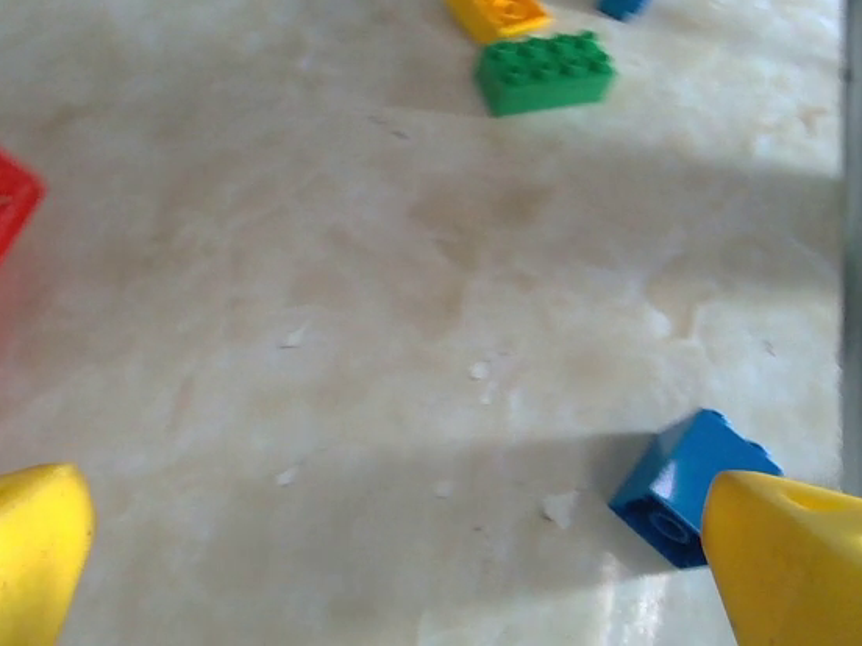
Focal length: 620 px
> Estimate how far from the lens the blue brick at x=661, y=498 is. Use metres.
Looks like 0.192m.
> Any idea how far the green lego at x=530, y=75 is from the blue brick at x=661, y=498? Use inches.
Best guess: 7.8in.
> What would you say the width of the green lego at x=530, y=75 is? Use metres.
About 0.033m across.
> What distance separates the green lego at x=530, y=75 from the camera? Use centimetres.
Around 29.7cm.
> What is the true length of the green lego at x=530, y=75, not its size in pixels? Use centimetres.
That's around 6.5cm.
